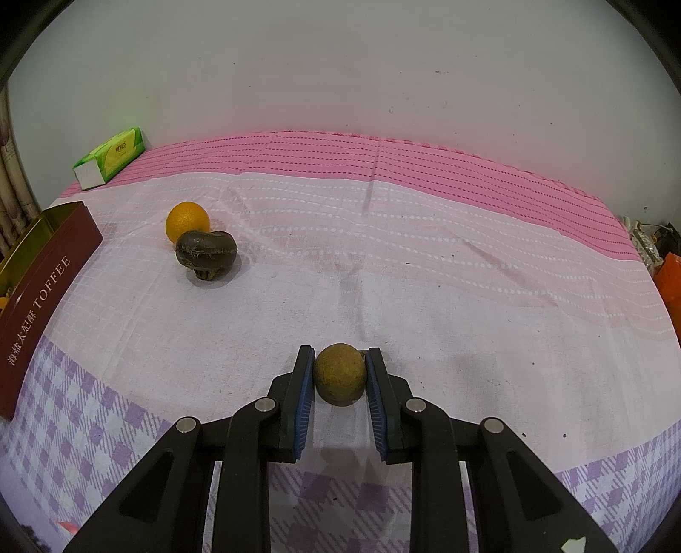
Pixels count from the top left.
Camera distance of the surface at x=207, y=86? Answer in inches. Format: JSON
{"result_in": 11.4}
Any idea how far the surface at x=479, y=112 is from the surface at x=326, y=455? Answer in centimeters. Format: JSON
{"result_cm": 41.9}
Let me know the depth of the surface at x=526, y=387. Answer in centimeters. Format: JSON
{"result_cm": 11.3}
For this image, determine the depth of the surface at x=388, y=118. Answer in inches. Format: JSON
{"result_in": 12.3}
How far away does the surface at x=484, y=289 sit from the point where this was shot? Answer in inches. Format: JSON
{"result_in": 6.2}
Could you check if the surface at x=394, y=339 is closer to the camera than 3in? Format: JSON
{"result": false}
